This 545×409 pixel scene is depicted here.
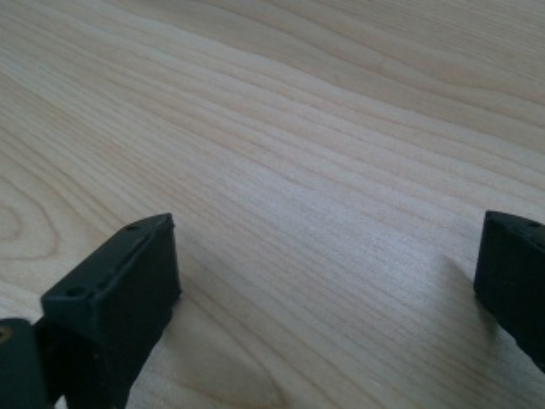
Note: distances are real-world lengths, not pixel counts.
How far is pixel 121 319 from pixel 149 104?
94 millimetres

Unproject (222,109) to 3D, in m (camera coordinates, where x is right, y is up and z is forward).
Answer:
(-0.018, 0.034, 0.135)

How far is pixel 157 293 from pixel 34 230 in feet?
0.201

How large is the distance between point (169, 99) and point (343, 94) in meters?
0.064

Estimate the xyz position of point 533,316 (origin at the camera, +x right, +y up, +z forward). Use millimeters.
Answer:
(50, -22, 68)

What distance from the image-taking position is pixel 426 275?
0.335 feet

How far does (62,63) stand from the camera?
0.150 m

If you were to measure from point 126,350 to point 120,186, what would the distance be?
6.8 centimetres

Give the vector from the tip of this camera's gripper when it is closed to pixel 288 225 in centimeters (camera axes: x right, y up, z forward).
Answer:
(-1.1, 0.0, 0.0)

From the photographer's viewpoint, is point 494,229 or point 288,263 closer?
point 494,229

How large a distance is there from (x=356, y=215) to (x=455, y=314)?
0.038 meters

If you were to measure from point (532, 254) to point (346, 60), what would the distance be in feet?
0.340

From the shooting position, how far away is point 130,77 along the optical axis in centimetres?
14.5

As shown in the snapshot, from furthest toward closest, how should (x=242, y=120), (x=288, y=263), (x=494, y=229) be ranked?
(x=242, y=120), (x=288, y=263), (x=494, y=229)

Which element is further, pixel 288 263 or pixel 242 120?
pixel 242 120

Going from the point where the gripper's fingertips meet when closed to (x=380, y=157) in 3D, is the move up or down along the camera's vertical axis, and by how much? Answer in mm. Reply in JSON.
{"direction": "up", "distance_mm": 22}

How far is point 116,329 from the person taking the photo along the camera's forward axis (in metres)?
0.062

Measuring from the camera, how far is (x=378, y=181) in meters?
0.117

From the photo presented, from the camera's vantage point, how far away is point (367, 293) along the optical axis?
101 mm

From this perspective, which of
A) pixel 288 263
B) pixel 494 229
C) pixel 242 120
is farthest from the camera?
pixel 242 120

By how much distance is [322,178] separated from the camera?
0.119 metres

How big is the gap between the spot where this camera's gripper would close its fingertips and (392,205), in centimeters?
2.2

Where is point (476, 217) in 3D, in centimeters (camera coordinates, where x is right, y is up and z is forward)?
(6.2, -0.4, 10.9)

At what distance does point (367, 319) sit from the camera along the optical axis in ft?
0.319

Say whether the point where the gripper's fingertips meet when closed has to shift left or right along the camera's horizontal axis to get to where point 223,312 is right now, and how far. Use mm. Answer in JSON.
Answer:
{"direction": "left", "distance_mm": 29}

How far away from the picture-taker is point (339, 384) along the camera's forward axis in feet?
0.297
